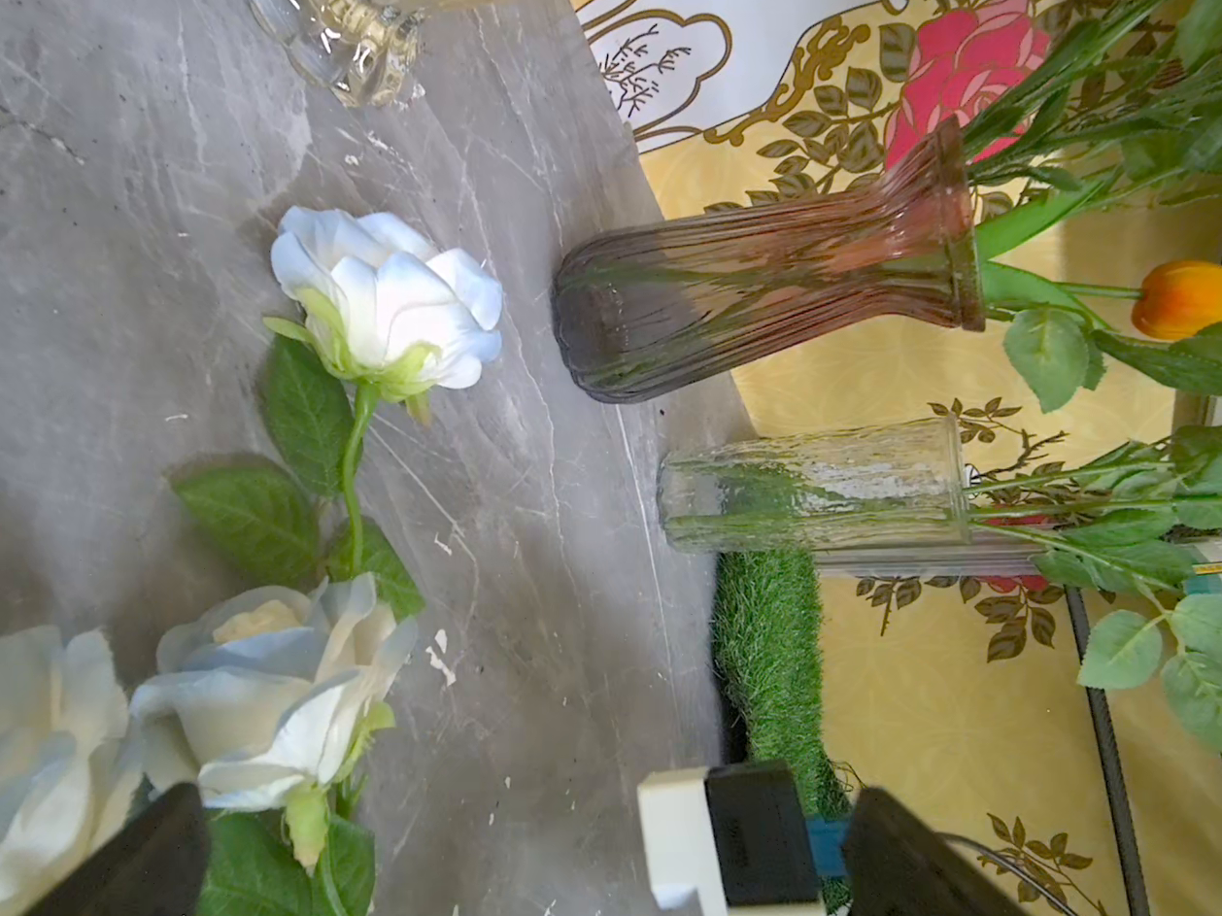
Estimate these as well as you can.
Q: Which of the pale blue-white rose at (404, 307) or the orange-yellow tulip at (1194, 294) could be slid right, as the camera sees it, without getting any closer to the other? Answer in JSON.
A: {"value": "the orange-yellow tulip"}
Q: If a divider were set up midway between the orange-yellow tulip at (1194, 294) and the pale blue-white rose at (404, 307), which compartment would the pale blue-white rose at (404, 307) end up in, from the camera's view: right or left? Answer in JSON.
A: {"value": "left"}
